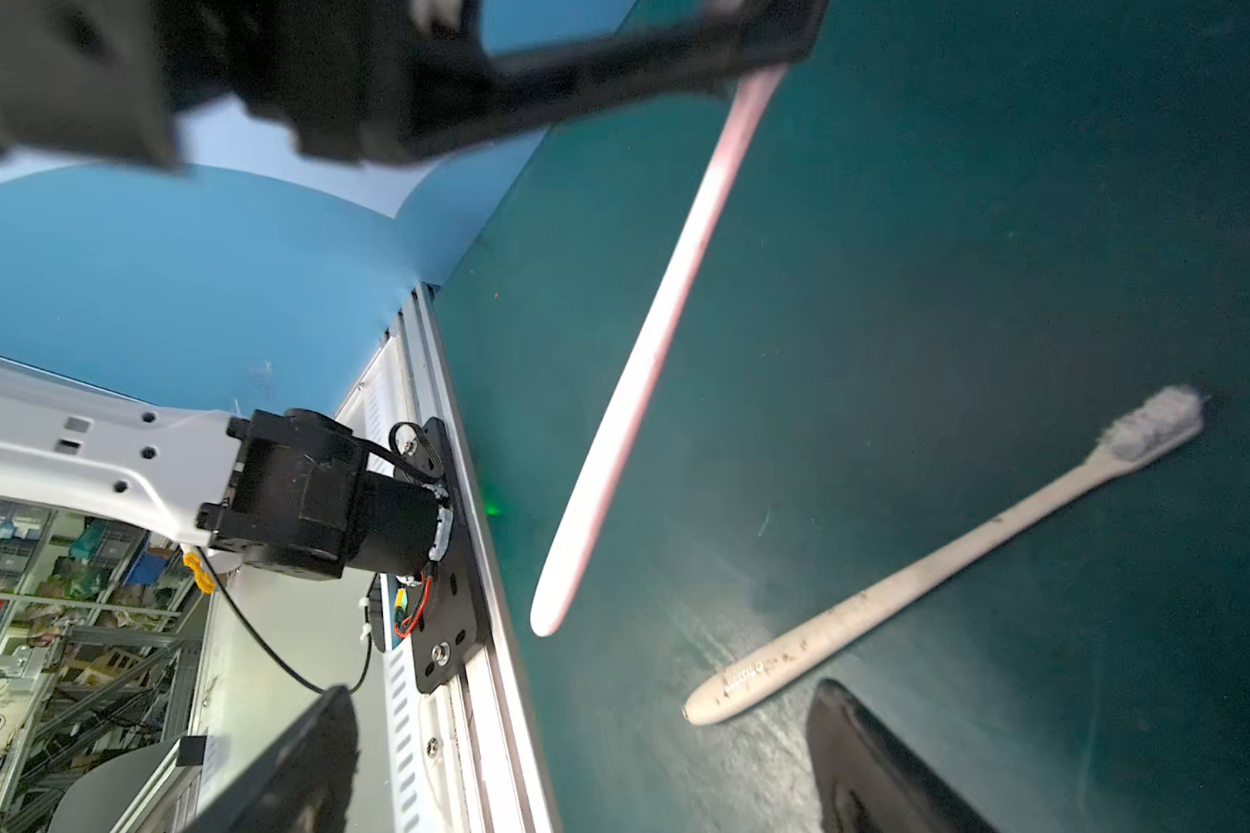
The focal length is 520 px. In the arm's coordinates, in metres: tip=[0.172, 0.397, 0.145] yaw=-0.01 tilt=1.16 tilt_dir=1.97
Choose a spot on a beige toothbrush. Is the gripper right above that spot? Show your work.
Beige toothbrush: at (952, 568)
Going straight down, the gripper lands at: (835, 736)
Gap right in the image: about 0.050 m
Gap up in the image: about 0.044 m
Image right, in the arm's axes = (cos(yaw), sin(yaw)) = (cos(-0.01), sin(-0.01)) = (1.000, -0.010)
Image up, in the arm's axes = (-sin(yaw), cos(yaw)) = (0.010, 1.000)
Move = gap right * image right + gap up * image up = 0.050 * (1.000, -0.010) + 0.044 * (0.010, 1.000) = (0.050, 0.043) m
New position = tip + move = (0.172, 0.397) + (0.050, 0.043) = (0.222, 0.440) m
Length of the move = sqrt(0.050^2 + 0.043^2) = 0.066 m
Lined up (within 0.02 m)? 0.066 >= 0.02, so no
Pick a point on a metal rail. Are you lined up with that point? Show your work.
Metal rail: at (470, 713)
Going straight down, the gripper lands at: (835, 736)
Gap right in the image: about -0.212 m
Gap up in the image: about 0.013 m
Image right, in the arm's axes = (cos(yaw), sin(yaw)) = (cos(-0.01), sin(-0.01)) = (1.000, -0.010)
Image up, in the arm's axes = (-sin(yaw), cos(yaw)) = (0.010, 1.000)
Move = gap right * image right + gap up * image up = -0.212 * (1.000, -0.010) + 0.013 * (0.010, 1.000) = (-0.212, 0.015) m
New position = tip + move = (0.172, 0.397) + (-0.212, 0.015) = (-0.040, 0.412) m
Length of the move = sqrt((-0.212)^2 + 0.015^2) = 0.213 m
Lined up (within 0.02 m)? 0.213 >= 0.02, so no
